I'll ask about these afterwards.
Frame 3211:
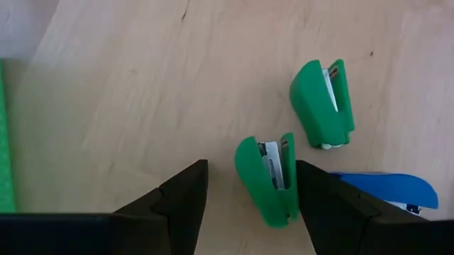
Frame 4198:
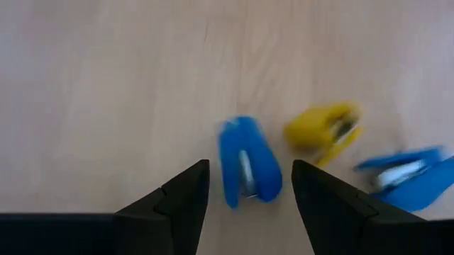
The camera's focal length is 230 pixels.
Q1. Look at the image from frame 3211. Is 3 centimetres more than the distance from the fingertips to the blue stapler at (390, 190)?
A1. no

